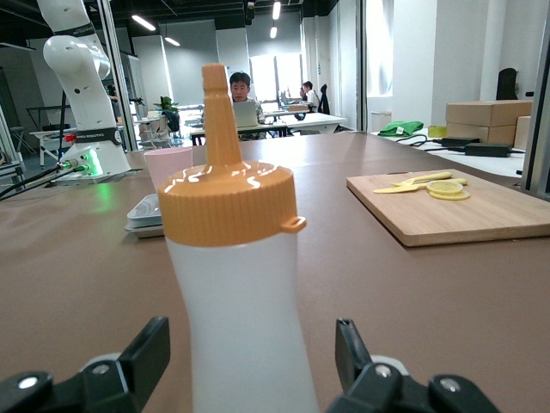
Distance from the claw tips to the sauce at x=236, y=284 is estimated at 0.059 m.
